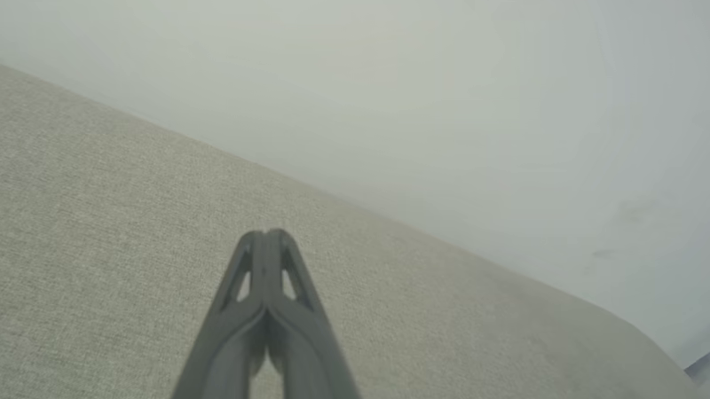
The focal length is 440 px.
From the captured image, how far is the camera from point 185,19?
540 millimetres

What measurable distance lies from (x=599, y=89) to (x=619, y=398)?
1.488 ft

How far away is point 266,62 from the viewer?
0.586 metres

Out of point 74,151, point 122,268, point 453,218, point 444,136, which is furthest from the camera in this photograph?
point 453,218

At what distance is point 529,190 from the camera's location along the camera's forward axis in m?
0.777

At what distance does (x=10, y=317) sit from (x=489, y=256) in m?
0.778

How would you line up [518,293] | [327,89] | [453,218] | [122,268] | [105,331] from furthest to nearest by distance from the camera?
[453,218] > [327,89] > [518,293] > [122,268] > [105,331]

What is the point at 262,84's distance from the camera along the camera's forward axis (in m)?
0.600

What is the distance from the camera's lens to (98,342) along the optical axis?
0.627 ft

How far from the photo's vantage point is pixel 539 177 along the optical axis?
0.767 m

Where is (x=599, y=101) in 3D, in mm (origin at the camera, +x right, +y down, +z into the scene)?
(359, -146, 711)

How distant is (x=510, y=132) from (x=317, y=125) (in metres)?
0.297

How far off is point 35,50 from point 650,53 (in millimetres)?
855

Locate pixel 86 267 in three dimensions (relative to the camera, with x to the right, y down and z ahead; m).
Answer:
(-0.147, 0.037, 0.220)

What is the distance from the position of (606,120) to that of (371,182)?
36.8 cm

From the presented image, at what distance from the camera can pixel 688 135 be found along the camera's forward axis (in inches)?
30.44

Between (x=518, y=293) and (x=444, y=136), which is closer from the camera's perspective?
(x=518, y=293)

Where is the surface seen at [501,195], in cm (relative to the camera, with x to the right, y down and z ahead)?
(24.0, -0.6, 77.3)

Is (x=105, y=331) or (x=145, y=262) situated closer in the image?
(x=105, y=331)

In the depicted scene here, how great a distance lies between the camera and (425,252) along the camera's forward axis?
18.43 inches

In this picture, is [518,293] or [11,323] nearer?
[11,323]

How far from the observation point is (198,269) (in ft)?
0.872

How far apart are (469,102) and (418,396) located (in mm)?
489
